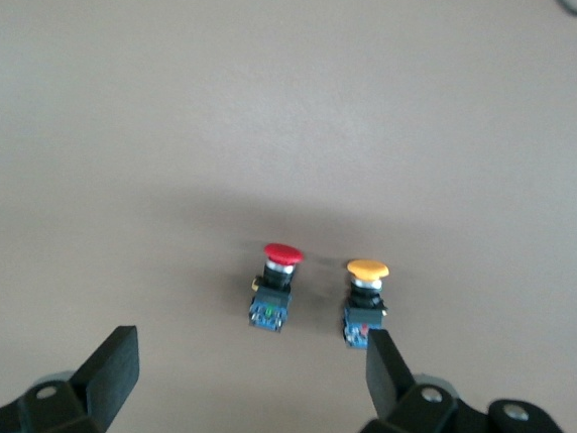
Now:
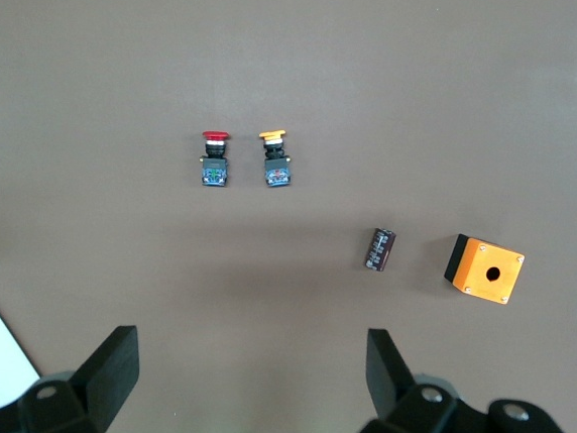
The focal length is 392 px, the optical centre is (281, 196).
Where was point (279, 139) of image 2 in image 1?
[377, 282]
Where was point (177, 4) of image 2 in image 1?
[265, 51]
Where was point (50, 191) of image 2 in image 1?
[27, 278]
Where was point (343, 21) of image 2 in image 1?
[505, 121]
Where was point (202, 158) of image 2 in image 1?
[256, 285]
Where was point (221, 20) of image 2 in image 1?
[325, 86]
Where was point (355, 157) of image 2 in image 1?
[479, 321]
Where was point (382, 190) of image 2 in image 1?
[510, 375]
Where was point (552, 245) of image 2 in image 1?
out of view
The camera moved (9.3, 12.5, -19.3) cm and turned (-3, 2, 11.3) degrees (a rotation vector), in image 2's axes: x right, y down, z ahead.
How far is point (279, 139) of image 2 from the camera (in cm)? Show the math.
Match in image 1: (377, 282)
Lens distortion: small
With the camera's turn undone = (377, 282) rotated by (3, -2, -11.3) degrees = (375, 242)
Disparity in y = 242 − 139 = 103 px
Pixels from centre = 242 − 196 = 46 px
Depth = (focal length × move down − pixels from centre × move ahead) / disparity = (392 × 12.5 − 46 × (-19.3)) / 103 = (4900 − (-887.8)) / 103 = 5787.8 / 103 = 56.2 cm
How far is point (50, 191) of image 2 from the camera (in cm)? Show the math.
Match in image 1: (27, 278)
Lens distortion: small
With the camera's turn undone = (27, 278) rotated by (3, -2, -11.3) degrees = (30, 308)
Disparity in y = 308 − 191 = 117 px
Pixels from centre = 308 − 196 = 112 px
Depth = (focal length × move down − pixels from centre × move ahead) / disparity = (392 × 12.5 − 112 × (-19.3)) / 117 = (4900 − (-2161.6)) / 117 = 7061.6 / 117 = 60.4 cm
